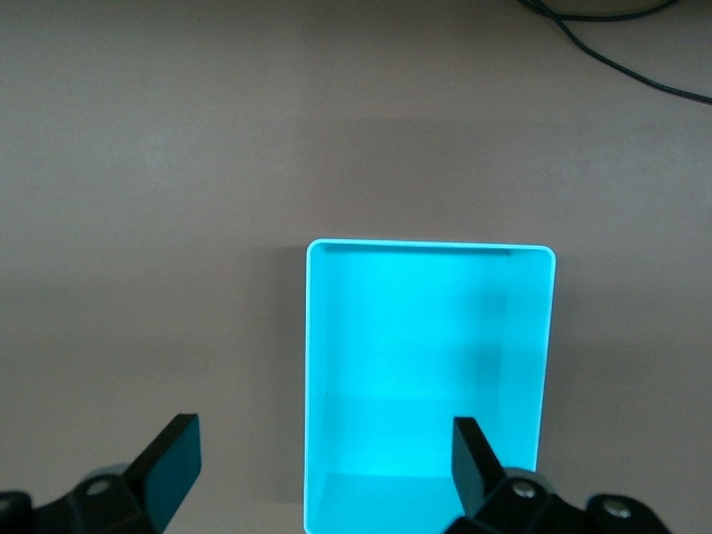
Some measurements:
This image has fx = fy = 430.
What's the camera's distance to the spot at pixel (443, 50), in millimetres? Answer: Approx. 488 mm.
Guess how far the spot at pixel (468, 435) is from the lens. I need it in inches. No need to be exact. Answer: Approx. 5 in.
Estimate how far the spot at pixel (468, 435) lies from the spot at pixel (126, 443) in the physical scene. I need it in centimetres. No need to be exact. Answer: Approx. 56 cm.
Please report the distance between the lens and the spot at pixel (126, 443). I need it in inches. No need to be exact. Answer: Approx. 22 in.
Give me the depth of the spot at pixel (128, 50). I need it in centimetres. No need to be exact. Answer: Approx. 49 cm.
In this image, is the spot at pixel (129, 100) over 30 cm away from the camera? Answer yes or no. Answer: Yes.
